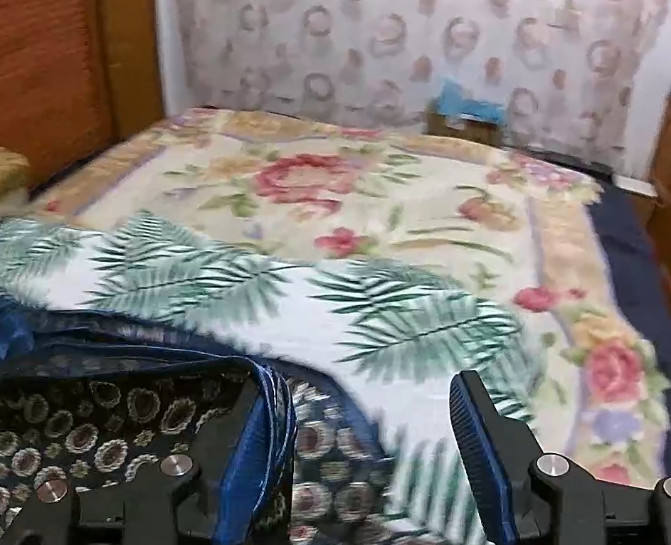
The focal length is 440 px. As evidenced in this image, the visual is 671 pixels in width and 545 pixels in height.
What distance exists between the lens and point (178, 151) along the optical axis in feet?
3.890

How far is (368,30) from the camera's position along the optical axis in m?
1.741

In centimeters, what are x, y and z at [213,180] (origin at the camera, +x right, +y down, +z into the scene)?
(-30.5, -22.7, 106.2)

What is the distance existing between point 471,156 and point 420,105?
768mm

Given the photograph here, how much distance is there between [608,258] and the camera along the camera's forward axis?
2.801ft

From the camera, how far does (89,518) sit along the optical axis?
6.5 cm

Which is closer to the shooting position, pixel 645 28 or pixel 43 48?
pixel 43 48

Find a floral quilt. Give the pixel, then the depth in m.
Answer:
(354,191), 1.038 m

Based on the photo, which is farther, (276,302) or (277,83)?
(277,83)

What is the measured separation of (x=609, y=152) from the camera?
1678 mm

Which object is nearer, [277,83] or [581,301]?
[581,301]

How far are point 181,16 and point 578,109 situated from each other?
1952mm

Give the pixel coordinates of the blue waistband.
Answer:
(268,418)

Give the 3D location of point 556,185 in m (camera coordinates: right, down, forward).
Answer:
(0.614, -0.246, 1.122)

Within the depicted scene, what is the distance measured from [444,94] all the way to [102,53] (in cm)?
136.9

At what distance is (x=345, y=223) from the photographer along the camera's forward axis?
0.925 m

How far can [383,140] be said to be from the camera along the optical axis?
51.05 inches

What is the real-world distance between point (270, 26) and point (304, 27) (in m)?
0.171

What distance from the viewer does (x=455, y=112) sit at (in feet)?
5.607
